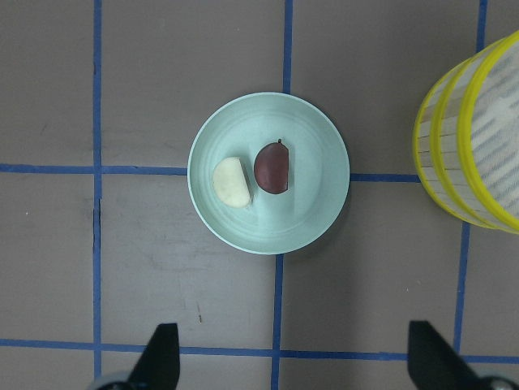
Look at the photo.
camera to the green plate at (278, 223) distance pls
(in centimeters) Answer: 48.9 cm
